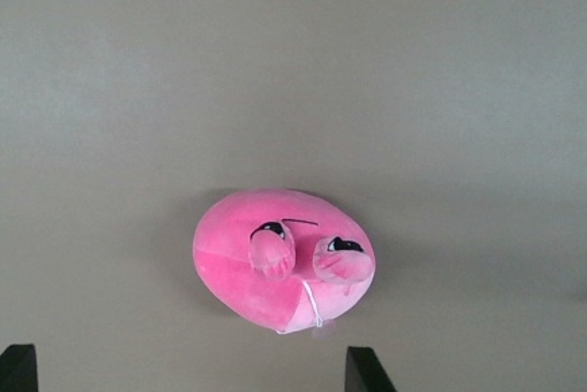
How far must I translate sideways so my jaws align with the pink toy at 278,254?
5.6 centimeters to the right, approximately.
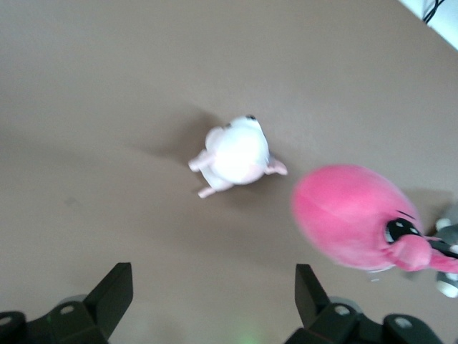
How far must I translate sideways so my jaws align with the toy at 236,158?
1.8 centimeters to the right, approximately.
